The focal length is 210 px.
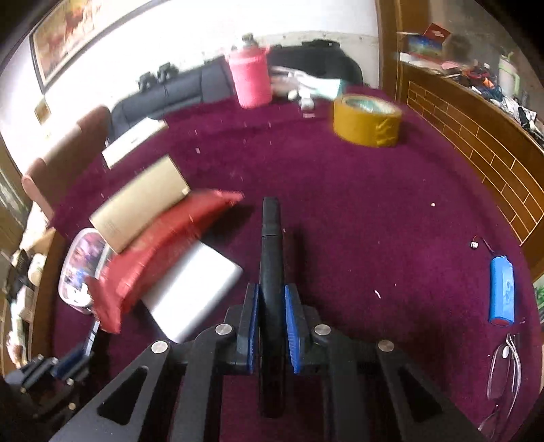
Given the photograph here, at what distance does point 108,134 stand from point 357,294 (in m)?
1.915

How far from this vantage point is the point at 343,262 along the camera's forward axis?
0.162m

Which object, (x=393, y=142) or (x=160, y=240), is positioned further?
(x=393, y=142)

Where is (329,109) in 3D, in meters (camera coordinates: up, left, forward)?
(0.246, -0.120, 0.347)

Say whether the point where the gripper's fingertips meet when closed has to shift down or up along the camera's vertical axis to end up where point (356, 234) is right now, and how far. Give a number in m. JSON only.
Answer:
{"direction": "up", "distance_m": 0.036}

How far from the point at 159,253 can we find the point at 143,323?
70 millimetres

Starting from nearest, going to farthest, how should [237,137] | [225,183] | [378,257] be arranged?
[378,257] → [225,183] → [237,137]

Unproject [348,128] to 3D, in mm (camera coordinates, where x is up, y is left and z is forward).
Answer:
(153, -116, 259)

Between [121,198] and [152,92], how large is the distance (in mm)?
1440

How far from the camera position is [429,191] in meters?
0.190

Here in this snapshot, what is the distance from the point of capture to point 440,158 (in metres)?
0.222

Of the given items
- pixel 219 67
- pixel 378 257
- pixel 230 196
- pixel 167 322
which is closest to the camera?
pixel 167 322

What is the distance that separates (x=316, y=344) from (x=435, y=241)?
0.168 meters

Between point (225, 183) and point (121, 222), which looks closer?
point (121, 222)

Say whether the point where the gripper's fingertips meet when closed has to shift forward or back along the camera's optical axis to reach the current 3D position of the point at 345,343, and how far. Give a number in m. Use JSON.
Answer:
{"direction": "back", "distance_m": 0.064}

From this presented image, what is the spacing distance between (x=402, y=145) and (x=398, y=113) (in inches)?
2.00

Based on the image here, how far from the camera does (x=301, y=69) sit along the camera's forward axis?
3.399 feet

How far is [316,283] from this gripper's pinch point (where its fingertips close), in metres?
0.044

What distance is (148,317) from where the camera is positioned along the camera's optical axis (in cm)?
15.4

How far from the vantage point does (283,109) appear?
0.374 meters

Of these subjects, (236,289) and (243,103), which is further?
(243,103)

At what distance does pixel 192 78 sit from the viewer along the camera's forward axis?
3.339 feet

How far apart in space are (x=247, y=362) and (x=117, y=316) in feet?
0.393

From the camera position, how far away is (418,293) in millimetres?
131

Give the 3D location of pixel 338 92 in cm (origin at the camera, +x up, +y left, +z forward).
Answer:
(29.4, -14.5, 34.4)

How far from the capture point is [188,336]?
0.135 m

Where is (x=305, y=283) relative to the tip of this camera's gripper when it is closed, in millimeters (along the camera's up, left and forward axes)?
(-1, -27, 28)
